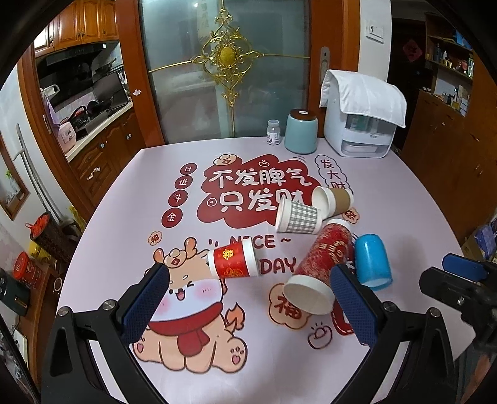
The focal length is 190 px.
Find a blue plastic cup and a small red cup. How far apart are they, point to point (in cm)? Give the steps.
Blue plastic cup: at (371, 263), depth ~ 27.9 cm
Small red cup: at (233, 260), depth ~ 30.2 cm
Gap across the image ~ 24.4 cm
Depth gap = 30.2 - 27.9 = 2.3 cm
Total distance = sqrt(gap across the image**2 + depth gap**2) = sqrt(24.4**2 + 2.3**2) = 24.5 cm
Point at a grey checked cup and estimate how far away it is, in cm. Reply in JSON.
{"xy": [298, 216], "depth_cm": 35.9}
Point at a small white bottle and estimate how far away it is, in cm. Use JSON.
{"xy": [273, 132], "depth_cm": 63.0}
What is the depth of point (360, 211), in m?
0.435
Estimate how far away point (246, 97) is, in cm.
64.2
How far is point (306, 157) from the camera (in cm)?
60.8
